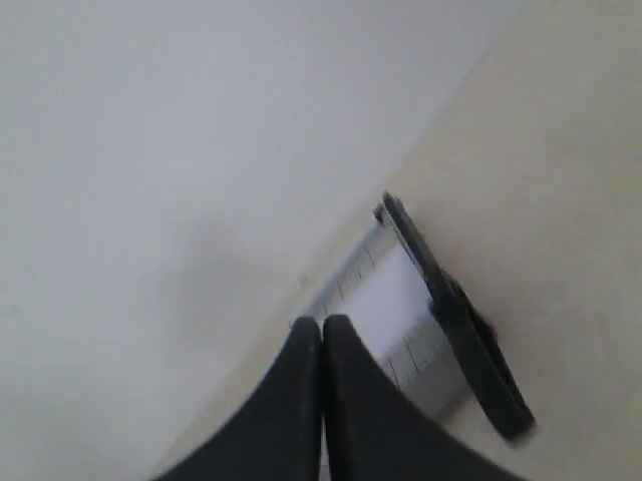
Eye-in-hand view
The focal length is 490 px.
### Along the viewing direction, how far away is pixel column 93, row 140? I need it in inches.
It's roughly 24.5 inches from the lens.

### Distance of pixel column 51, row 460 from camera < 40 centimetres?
no

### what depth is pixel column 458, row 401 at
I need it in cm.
Close to 38.1 centimetres.

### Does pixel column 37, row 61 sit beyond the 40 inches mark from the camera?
no

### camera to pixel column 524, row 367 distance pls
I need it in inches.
13.7 inches or so.

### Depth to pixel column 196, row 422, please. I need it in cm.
Depth: 83.2 centimetres.

